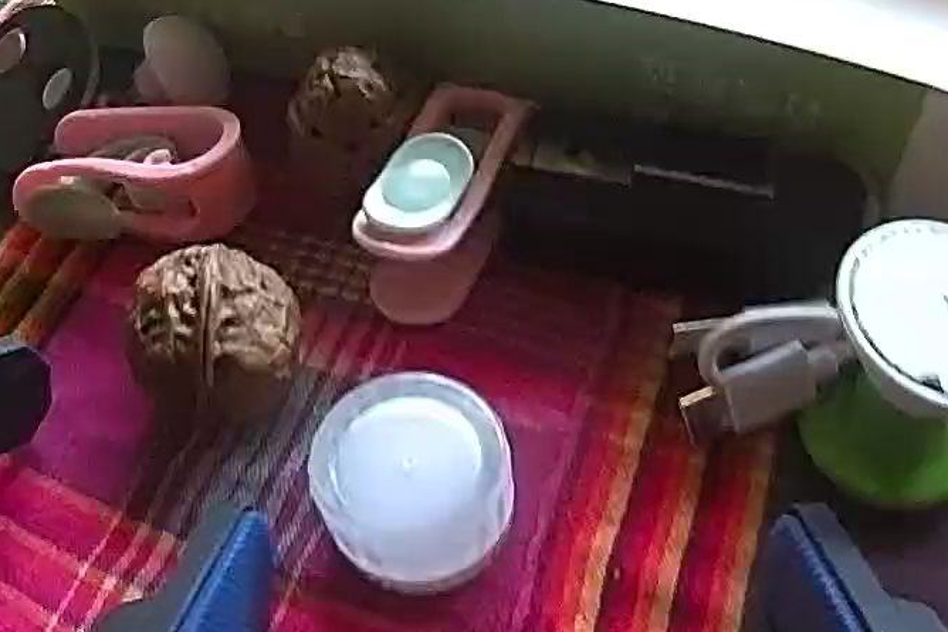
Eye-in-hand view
To push the pink clip away from the white round jar, should I put my hand on the right or left side of the pink clip, as seen from the camera?
(A) right
(B) left
(A)

In this photo, which way should my eyes move to go from the pink clip to the white round jar, left or right?
(A) left
(B) right
(B)

If detections are sorted by top-left-origin y in ascending order, which comes first, the white round jar or the pink clip?
(A) the pink clip
(B) the white round jar
(A)

